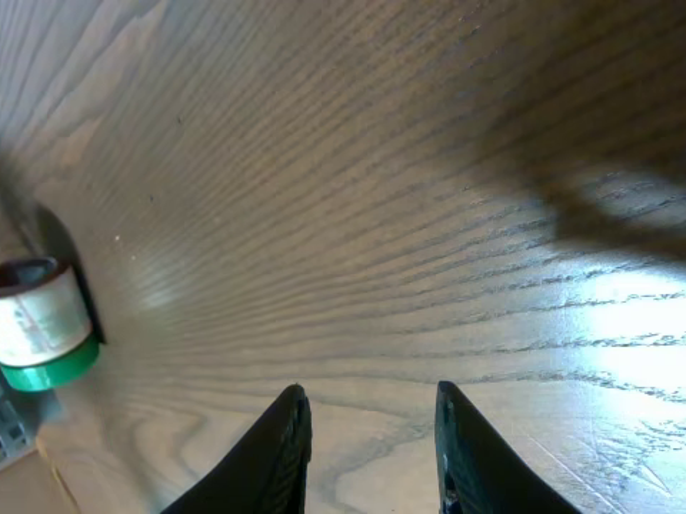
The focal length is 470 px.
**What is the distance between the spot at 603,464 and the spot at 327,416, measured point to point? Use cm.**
They're about 11.6 cm apart.

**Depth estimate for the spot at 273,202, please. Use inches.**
7.0 in or so.

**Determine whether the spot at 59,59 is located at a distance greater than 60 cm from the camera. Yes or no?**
no

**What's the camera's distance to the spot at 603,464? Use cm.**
Depth: 12.5 cm.

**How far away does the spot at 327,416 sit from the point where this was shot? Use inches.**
It's about 8.2 in away.

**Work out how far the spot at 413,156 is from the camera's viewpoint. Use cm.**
About 13.0 cm from the camera.

